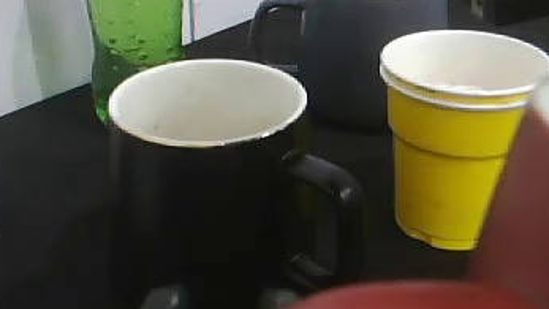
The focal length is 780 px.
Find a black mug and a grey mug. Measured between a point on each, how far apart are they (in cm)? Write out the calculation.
Black mug: pixel (215, 217), depth ≈ 29.1 cm
Grey mug: pixel (359, 3), depth ≈ 44.0 cm
Difference in the image plane ≈ 13.4 cm
Depth difference = 44.0 − 29.1 = 14.9 cm
Distance = √(difference in the image plane² + depth difference²) = √(13.4² + 14.9²) = 20.0 cm
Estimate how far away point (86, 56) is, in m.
0.540
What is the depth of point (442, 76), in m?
0.373
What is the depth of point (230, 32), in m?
0.631
